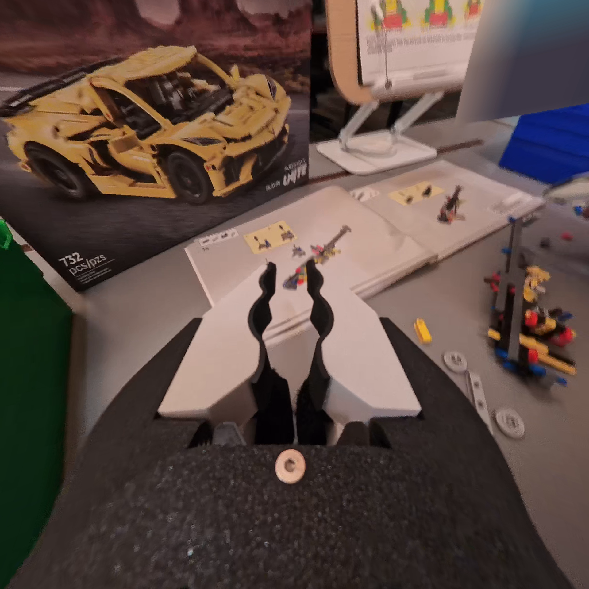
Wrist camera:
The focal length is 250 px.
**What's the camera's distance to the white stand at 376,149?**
Approximately 52.3cm.

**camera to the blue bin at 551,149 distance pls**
Approximately 41.5cm.

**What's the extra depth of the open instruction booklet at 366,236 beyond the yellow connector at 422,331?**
Approximately 9.3cm.

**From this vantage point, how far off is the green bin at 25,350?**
Approximately 17.1cm.

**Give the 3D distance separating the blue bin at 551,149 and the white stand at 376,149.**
Approximately 28.7cm.

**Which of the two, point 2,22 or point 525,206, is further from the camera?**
Point 525,206.

